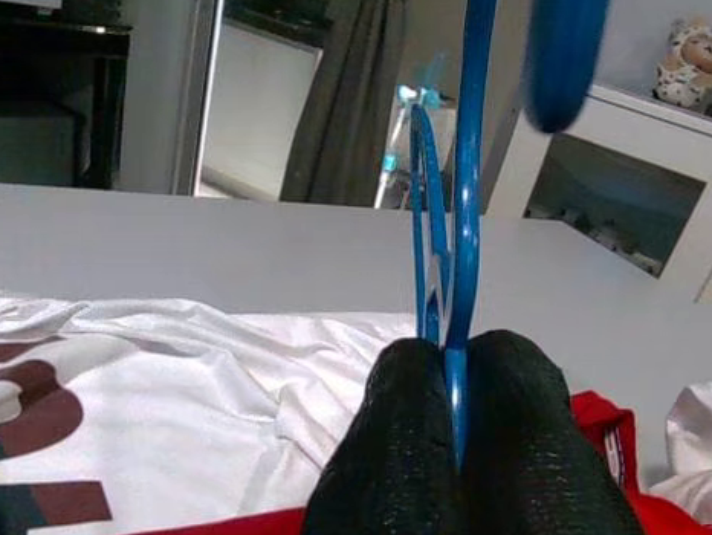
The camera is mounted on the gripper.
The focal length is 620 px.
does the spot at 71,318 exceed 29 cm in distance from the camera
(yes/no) Yes.
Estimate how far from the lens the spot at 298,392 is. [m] Approximately 0.360 m.
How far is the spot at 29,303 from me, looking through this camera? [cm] Approximately 37.2 cm.
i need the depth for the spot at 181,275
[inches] Approximately 18.2 in.
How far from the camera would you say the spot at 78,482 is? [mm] Approximately 276 mm.
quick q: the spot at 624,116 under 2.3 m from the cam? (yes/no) Yes.
